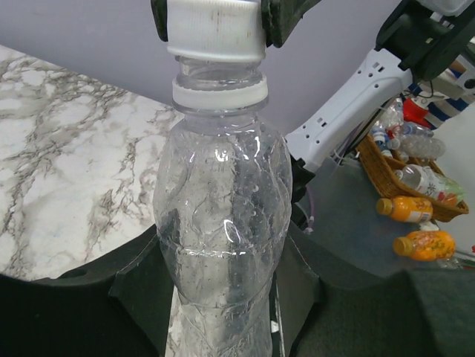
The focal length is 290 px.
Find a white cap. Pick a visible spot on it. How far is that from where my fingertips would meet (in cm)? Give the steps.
Where the fingertips would meet: pixel (226, 219), depth ≈ 14.9 cm
White cap: pixel (208, 30), depth ≈ 7.6 cm
Ahead = object depth - fingertip depth = 7.6 - 14.9 = -7.3 cm
Right of the fingertips ≈ -0.1 cm
Down from the fingertips ≈ -5.9 cm
Distance = √(ahead² + right² + down²) = √((-7.3)² + (-0.1)² + (-5.9)²) = 9.4 cm
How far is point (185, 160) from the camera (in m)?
0.09
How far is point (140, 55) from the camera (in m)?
0.66
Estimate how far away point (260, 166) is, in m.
0.10
